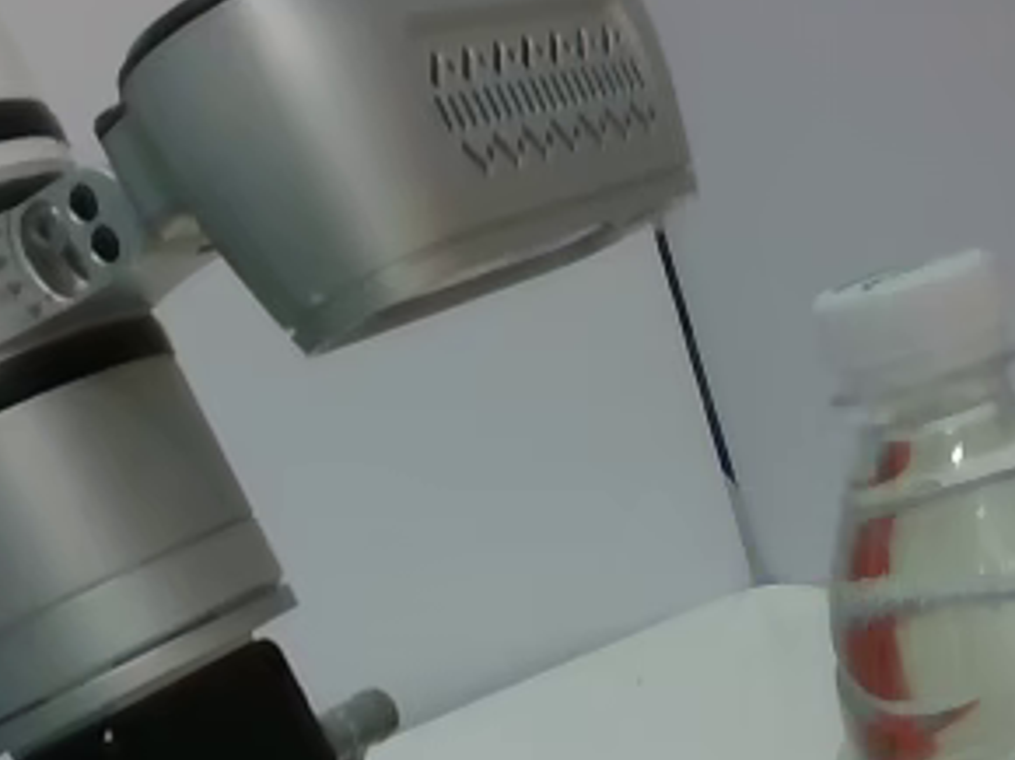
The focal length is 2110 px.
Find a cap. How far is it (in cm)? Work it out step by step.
Position in the image: (901, 330)
Edges: (826, 351), (998, 302)
Span in pixels = sqrt((998 - 826)**2 + (351 - 302)**2) = 179 px
Actual span ~ 3.0 cm
Depth = focal length * actual span / span in pixels = 2110 * 3.0 / 179 = 35.4 cm
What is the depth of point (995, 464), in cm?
36.3
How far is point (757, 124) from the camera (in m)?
0.83
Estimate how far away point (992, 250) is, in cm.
74.0
